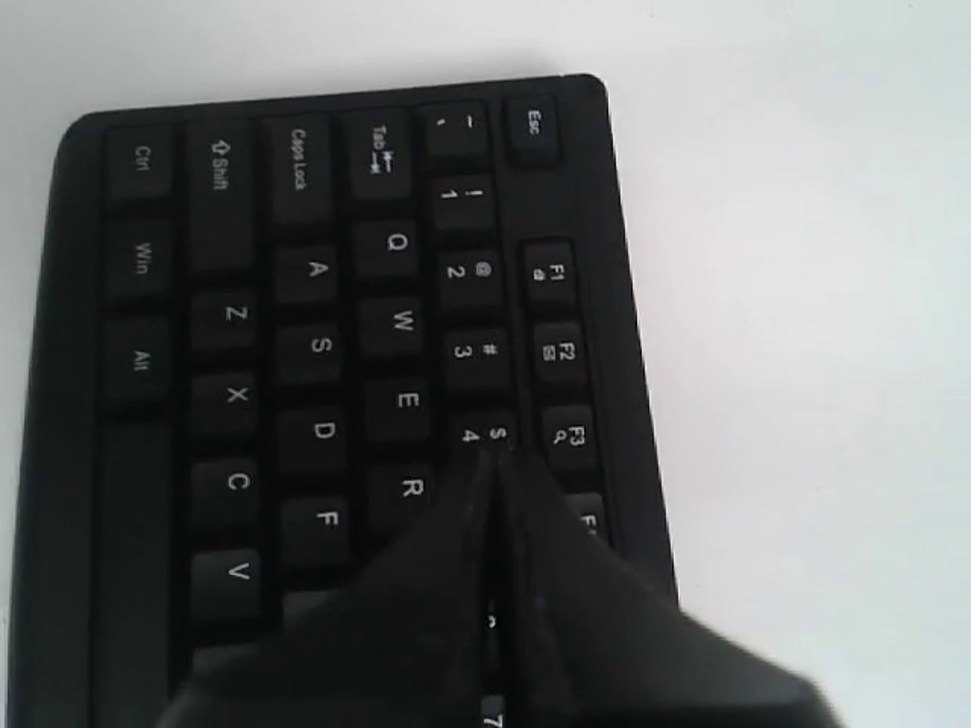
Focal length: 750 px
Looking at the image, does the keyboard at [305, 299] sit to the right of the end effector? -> nope
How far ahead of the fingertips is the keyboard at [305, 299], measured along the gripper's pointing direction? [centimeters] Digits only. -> 6.5
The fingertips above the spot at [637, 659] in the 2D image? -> yep
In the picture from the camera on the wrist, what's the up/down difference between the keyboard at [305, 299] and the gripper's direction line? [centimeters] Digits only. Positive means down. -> -2.1
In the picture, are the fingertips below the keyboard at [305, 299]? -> yep
